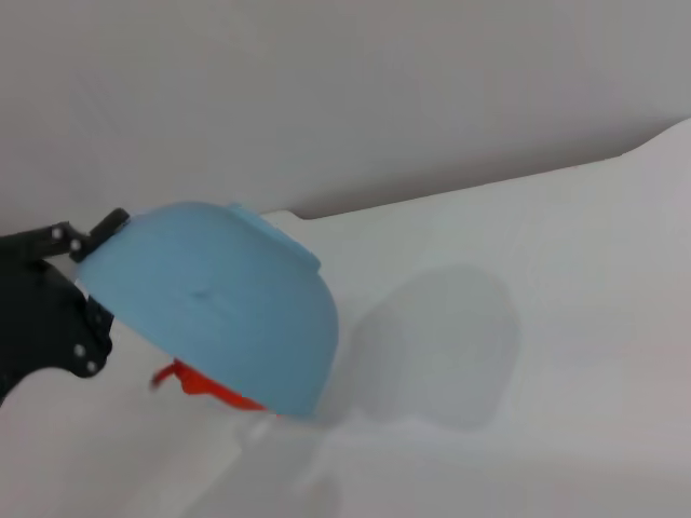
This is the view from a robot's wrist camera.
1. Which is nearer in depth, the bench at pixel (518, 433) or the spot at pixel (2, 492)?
The bench at pixel (518, 433) is nearer the lens.
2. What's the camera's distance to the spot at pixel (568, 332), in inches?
About 15.9 in from the camera.
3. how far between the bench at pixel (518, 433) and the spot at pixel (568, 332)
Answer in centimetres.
The distance is about 7.0 cm.
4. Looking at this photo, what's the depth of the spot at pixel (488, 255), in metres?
The camera is 0.482 m from the spot at pixel (488, 255).
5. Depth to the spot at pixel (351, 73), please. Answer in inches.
Somewhere near 20.0 in.
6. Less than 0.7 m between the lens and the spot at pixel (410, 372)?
Yes
